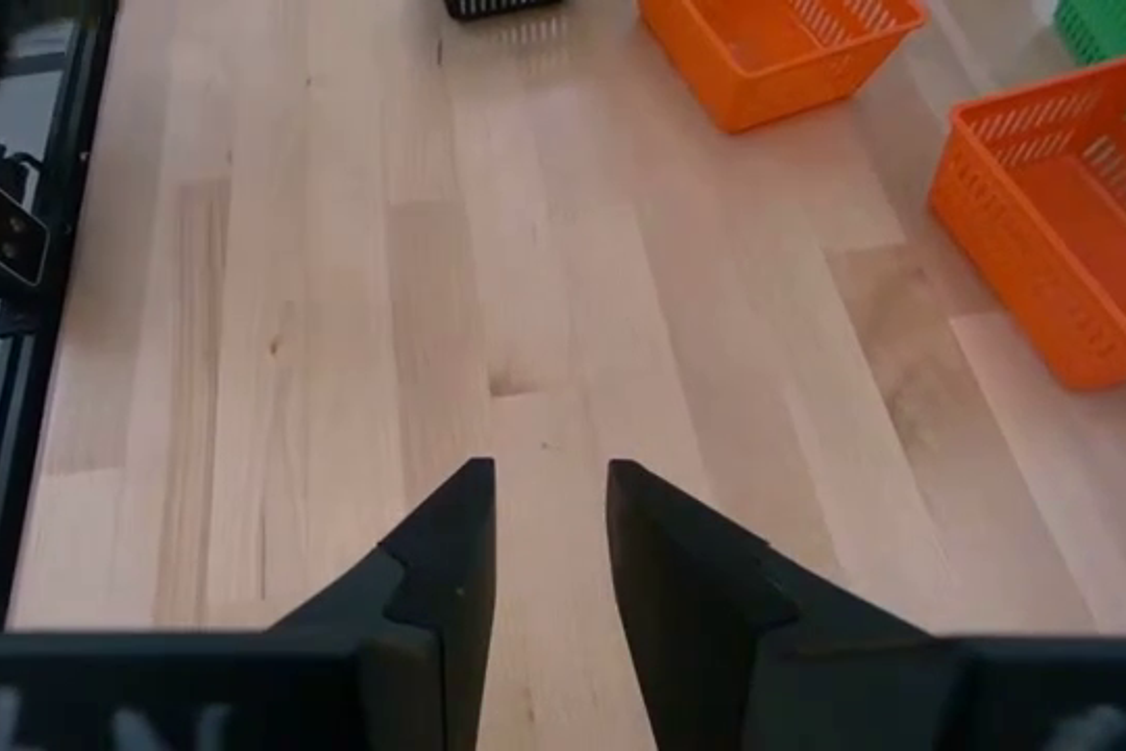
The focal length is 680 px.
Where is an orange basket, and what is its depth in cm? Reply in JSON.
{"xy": [1047, 249], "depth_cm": 29.6}
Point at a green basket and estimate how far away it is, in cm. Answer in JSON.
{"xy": [1093, 32], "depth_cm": 40.0}
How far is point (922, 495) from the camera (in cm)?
30.0
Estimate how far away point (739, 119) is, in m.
0.390
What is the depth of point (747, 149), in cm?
39.6
